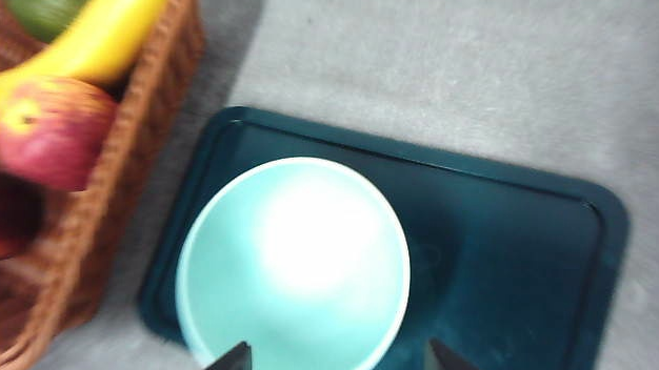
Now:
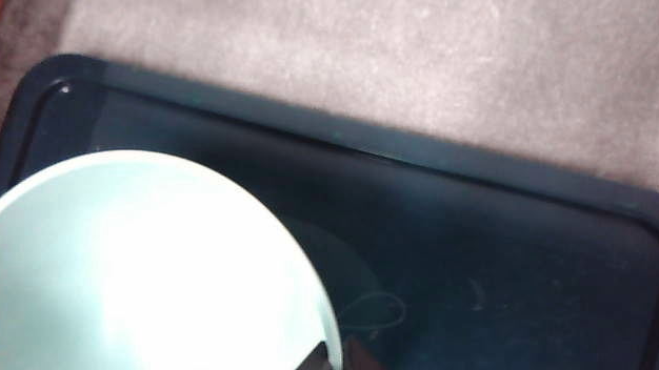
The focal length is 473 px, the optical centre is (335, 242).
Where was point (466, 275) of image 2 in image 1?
[479, 234]
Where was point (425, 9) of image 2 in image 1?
[455, 80]
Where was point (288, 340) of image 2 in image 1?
[373, 264]
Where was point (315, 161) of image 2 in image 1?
[386, 168]
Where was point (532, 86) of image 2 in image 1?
[519, 124]
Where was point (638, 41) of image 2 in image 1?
[584, 97]
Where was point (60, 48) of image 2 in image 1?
[228, 103]
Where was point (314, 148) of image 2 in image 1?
[386, 161]
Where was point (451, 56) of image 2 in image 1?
[470, 106]
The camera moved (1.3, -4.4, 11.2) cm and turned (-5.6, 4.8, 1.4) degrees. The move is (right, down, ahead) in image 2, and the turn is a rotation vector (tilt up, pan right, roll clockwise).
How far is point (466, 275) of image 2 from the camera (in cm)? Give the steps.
In image 1: (479, 234)
Lens distortion: small
Without the rotation = (479, 234) rotated by (5.6, -4.8, -1.4) degrees = (437, 185)
Parallax in y = 185 − 275 = -90 px
Pixels from centre = 185 − 242 = -57 px
Depth = (focal length × move down − pixels from centre × move ahead) / parallax = (473 × (-4.4) − (-57) × 11.2) / (-90) = (-2081.2 − (-638.4)) / (-90) = -1442.8 / (-90) = 16.0 cm
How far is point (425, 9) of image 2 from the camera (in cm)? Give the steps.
In image 1: (455, 80)
Lens distortion: small
Without the rotation = (455, 80) rotated by (5.6, -4.8, -1.4) degrees = (413, 27)
Parallax in y = 27 − 9 = 18 px
Pixels from centre = 27 − 242 = -215 px
Depth = (focal length × move down − pixels from centre × move ahead) / parallax = (473 × (-4.4) − (-215) × 11.2) / 18 = (-2081.2 − (-2408)) / 18 = 326.8 / 18 = 18.2 cm
